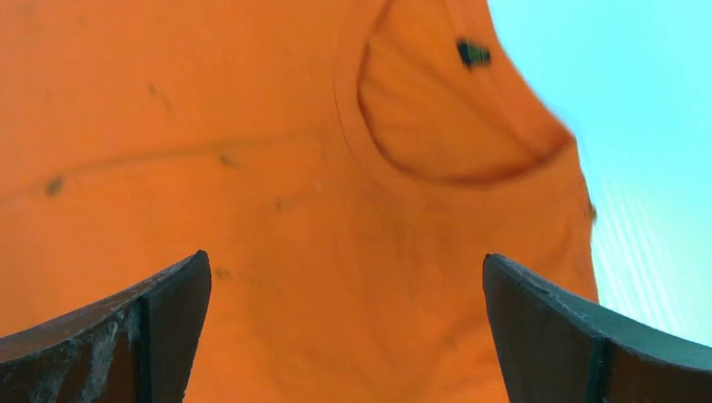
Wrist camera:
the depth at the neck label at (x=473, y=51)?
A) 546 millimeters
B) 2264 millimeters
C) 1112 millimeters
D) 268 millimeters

D)

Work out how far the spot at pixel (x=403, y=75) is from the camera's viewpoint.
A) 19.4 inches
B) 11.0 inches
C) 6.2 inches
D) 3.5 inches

B)

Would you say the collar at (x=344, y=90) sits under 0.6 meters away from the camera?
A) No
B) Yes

B)

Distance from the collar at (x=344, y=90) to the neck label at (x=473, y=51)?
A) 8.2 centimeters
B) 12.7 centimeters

A)

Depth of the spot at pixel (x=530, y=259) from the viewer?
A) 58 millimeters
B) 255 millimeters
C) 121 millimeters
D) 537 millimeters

B)

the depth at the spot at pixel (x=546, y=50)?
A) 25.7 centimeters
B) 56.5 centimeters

A)

